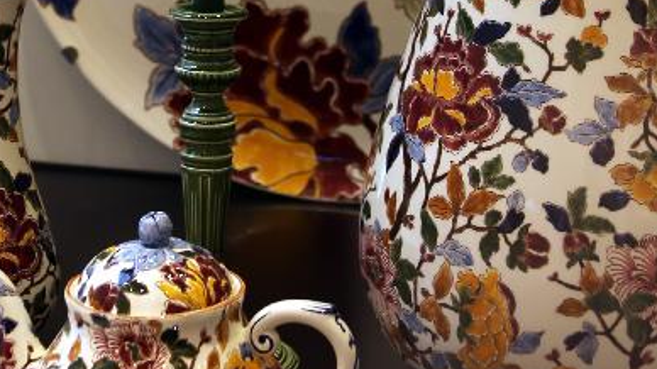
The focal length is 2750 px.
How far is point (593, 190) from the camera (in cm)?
174.4
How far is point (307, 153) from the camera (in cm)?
240.6
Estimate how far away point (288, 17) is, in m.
2.415
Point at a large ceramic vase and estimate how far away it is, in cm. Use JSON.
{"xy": [600, 0], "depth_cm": 176.1}
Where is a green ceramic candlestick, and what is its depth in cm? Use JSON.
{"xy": [205, 119], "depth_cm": 192.3}
